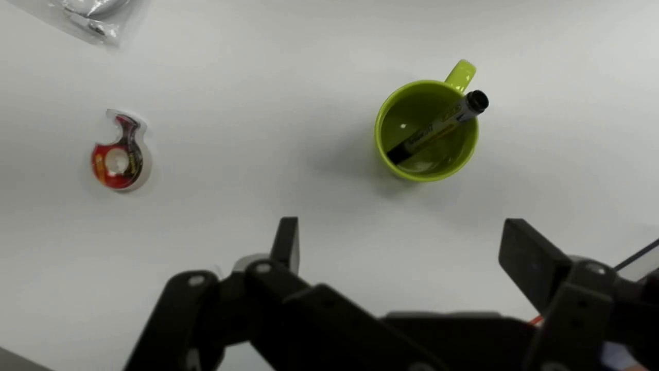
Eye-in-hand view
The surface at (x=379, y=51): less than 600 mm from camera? Yes.
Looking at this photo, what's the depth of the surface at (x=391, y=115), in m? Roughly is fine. The surface at (x=391, y=115) sits about 0.40 m away.
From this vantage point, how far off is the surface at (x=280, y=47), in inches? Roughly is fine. Around 17 in.
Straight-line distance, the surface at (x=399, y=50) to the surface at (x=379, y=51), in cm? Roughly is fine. Around 2 cm.
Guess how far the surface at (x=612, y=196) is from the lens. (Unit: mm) Roughly 388 mm from the viewpoint.
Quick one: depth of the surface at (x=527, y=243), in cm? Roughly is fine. Roughly 14 cm from the viewpoint.
